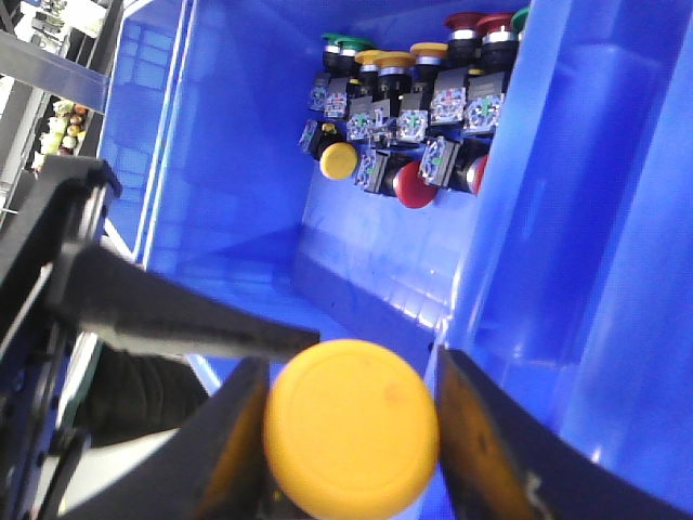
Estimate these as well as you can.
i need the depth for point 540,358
192mm
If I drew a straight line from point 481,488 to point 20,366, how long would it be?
141mm
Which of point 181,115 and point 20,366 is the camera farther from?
point 181,115
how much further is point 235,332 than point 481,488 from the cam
78mm
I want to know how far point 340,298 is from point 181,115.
220mm
